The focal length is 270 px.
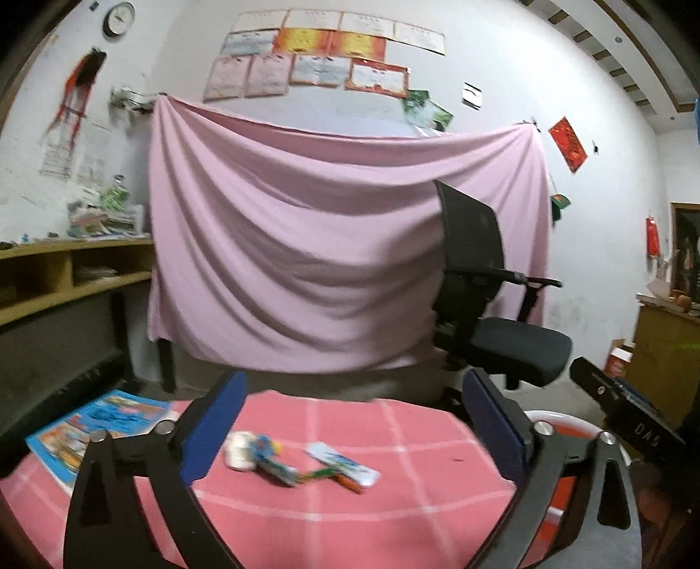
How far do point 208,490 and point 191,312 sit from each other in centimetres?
87.7

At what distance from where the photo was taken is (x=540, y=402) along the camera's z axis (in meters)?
1.19

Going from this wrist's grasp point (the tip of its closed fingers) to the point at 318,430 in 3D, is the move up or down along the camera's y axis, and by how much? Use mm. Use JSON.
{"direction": "down", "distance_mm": 129}

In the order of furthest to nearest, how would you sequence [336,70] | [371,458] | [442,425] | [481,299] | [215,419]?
1. [336,70]
2. [481,299]
3. [442,425]
4. [371,458]
5. [215,419]

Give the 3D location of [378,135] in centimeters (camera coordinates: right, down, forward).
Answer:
(11.5, -67.6, 98.4)

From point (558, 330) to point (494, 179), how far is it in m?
1.01

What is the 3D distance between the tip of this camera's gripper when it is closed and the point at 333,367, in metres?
0.96

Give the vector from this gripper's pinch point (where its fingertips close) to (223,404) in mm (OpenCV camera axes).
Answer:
(-46, 5, -47)

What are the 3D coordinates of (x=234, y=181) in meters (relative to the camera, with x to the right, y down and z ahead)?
(-0.445, -0.434, 0.889)

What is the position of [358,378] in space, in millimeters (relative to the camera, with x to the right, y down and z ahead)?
(34, 373, 1165)

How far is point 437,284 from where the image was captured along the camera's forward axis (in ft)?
3.50

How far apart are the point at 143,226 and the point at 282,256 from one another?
631 mm

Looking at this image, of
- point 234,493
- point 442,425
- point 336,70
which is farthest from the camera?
point 336,70

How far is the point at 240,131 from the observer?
0.85m

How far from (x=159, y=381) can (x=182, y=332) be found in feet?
1.43

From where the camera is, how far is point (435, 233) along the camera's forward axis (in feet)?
3.40

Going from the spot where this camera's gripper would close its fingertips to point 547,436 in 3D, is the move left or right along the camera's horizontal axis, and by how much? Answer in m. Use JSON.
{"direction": "right", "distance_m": 0.059}

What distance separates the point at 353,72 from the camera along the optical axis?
2.991ft

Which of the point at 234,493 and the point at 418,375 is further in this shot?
the point at 418,375

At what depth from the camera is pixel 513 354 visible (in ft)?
1.96

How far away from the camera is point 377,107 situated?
0.96m

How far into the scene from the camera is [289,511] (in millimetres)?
172

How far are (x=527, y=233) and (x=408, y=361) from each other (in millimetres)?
854

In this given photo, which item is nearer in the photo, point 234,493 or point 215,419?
point 215,419

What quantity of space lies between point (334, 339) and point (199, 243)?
651mm

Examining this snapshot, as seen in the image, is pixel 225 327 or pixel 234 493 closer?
pixel 234 493

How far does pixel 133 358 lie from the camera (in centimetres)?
101.2
